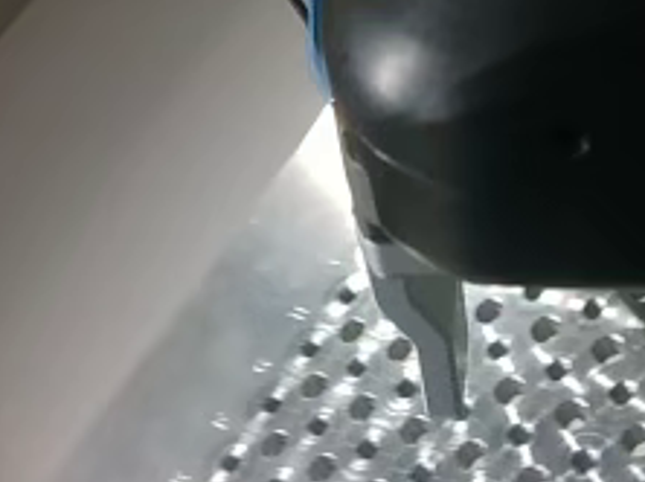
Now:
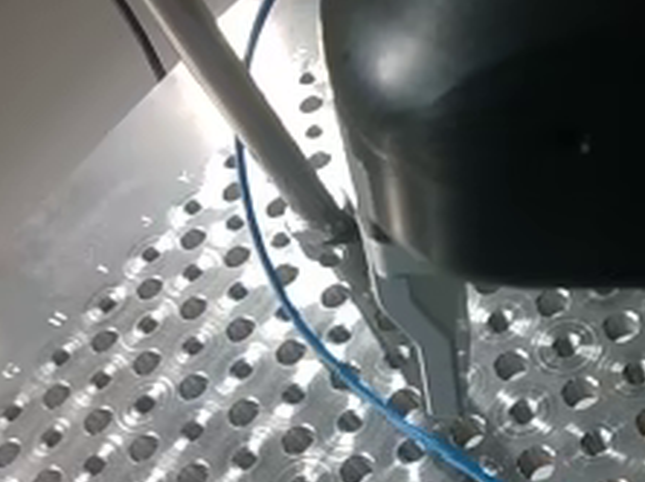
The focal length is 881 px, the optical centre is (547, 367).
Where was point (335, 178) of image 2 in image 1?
hidden
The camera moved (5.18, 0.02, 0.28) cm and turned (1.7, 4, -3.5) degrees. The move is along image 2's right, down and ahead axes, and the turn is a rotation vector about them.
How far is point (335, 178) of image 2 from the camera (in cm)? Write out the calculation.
Same point in image 1: hidden, so can't triangulate
Estimated depth ≈ 26.8 cm
